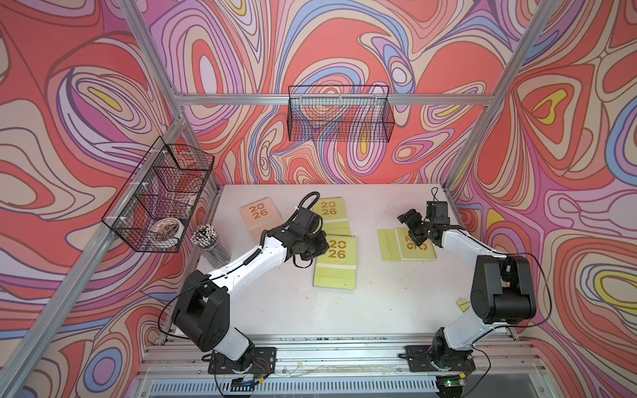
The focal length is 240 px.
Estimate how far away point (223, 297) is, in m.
0.430
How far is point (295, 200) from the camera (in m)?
1.167
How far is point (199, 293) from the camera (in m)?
0.473
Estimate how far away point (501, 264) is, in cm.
51.0
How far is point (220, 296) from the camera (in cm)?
42.9
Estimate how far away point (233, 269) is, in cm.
48.3
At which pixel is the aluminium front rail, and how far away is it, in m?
(307, 366), 0.742 m
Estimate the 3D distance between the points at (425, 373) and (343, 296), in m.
0.327
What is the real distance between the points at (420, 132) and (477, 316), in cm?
77.7
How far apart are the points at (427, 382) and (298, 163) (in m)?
0.952
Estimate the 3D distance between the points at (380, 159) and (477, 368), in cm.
85.5
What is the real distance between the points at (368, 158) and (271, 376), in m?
0.931
